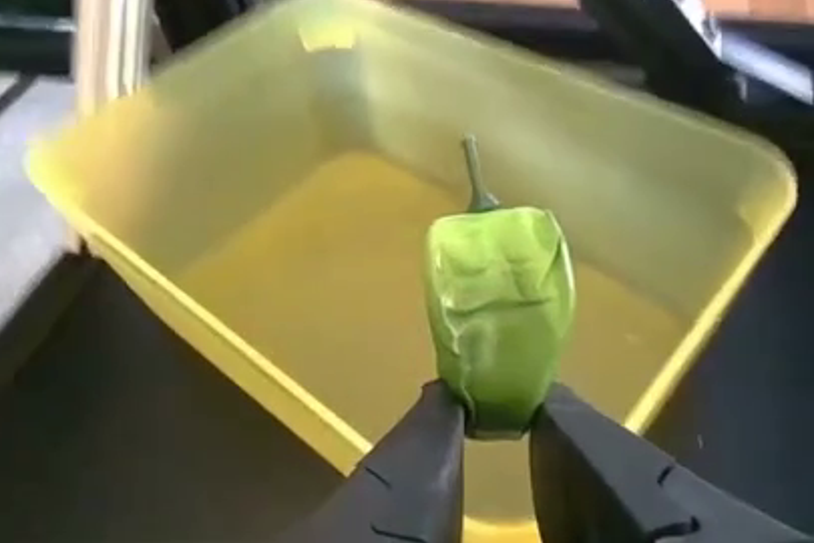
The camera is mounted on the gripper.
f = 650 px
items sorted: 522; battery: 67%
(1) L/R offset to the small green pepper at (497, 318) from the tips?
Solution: I'd say 0.4 centimetres left.
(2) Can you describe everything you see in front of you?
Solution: My dark gripper fingers are holding a green pepper with its stem pointing up. Behind and below it is a yellow plastic tub that looks empty, sitting on a dark surface. Some blurred objects are visible around the edges of the view.
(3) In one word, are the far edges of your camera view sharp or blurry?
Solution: Blurry
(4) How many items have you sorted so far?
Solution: 522 items
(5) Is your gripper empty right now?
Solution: No, it's holding something.
